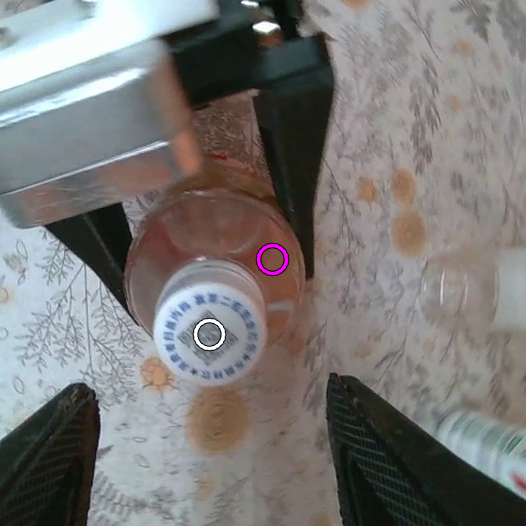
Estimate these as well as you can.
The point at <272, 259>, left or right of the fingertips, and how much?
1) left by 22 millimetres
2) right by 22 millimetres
2) right by 22 millimetres
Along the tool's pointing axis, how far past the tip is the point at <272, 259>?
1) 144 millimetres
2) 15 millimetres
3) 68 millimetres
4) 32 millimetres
3) 68 millimetres
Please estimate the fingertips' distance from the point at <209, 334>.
23 millimetres
